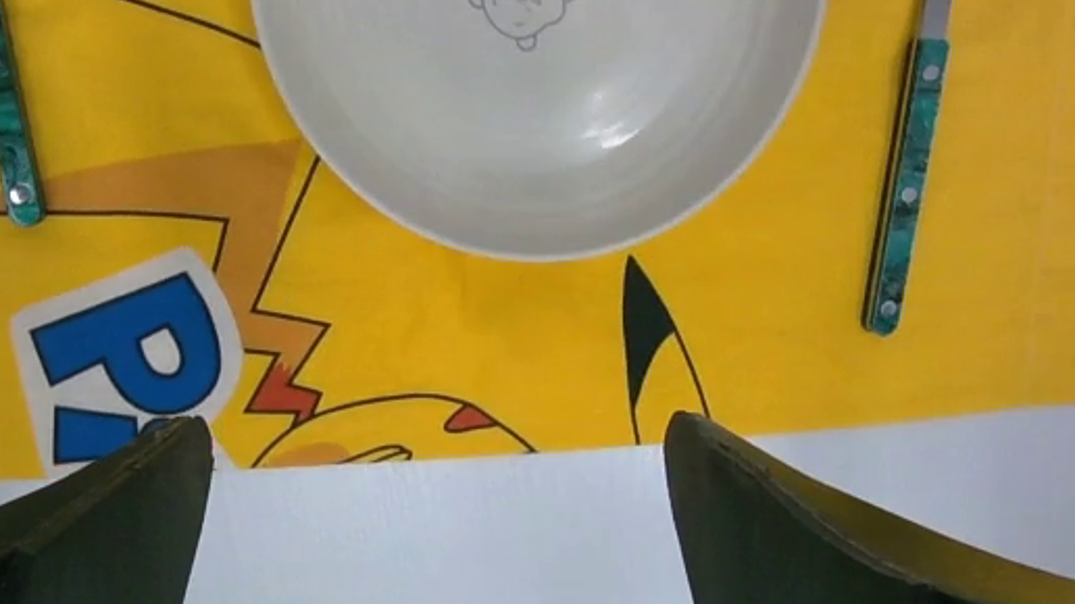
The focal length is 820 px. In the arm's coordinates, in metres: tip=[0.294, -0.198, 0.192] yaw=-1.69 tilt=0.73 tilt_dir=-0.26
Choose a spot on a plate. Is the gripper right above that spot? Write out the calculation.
Plate: at (536, 36)
Spot straight below the gripper: (385, 315)
Gap right in the image ~ 0.056 m
Gap up in the image ~ 0.103 m
Image right, in the arm's axes = (cos(yaw), sin(yaw)) = (cos(-1.69), sin(-1.69)) = (-0.119, -0.993)
Image up, in the arm's axes = (-sin(yaw), cos(yaw)) = (0.993, -0.119)
Move = gap right * image right + gap up * image up = 0.056 * (-0.119, -0.993) + 0.103 * (0.993, -0.119) = (0.096, -0.068) m
Target = tip + move = (0.294, -0.198) + (0.096, -0.068) = (0.390, -0.266) m
Distance to move = sqrt(0.096**2 + (-0.068)**2) = 0.118 m
Lined up (within 0.02 m)? 0.118 >= 0.02, so no
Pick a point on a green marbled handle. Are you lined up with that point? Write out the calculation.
Green marbled handle: at (915, 126)
Spot straight below the gripper: (385, 315)
Gap right in the image ~ 0.206 m
Gap up in the image ~ 0.072 m
Image right, in the arm's axes = (cos(yaw), sin(yaw)) = (cos(-1.69), sin(-1.69)) = (-0.119, -0.993)
Image up, in the arm's axes = (-sin(yaw), cos(yaw)) = (0.993, -0.119)
Move = gap right * image right + gap up * image up = 0.206 * (-0.119, -0.993) + 0.072 * (0.993, -0.119) = (0.047, -0.213) m
Target = tip + move = (0.294, -0.198) + (0.047, -0.213) = (0.341, -0.411) m
Distance to move = sqrt(0.047**2 + (-0.213)**2) = 0.218 m
Lined up (within 0.02 m)? 0.218 >= 0.02, so no
